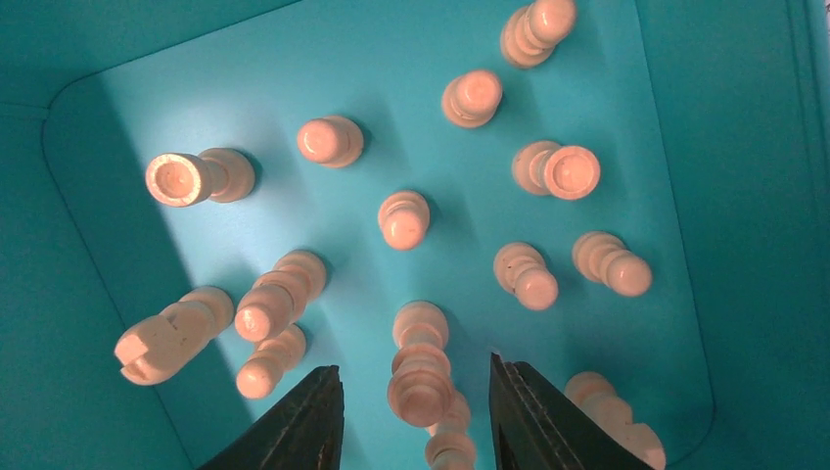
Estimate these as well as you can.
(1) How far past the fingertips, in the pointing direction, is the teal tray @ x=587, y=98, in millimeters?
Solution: 60 mm.
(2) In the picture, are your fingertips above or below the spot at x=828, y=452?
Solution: Above.
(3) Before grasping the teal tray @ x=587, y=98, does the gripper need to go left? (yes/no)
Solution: No.
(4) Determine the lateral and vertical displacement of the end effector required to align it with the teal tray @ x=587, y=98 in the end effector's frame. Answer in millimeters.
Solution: 47 mm right / 56 mm up.
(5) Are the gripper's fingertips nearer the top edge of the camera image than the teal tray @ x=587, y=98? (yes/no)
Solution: No.
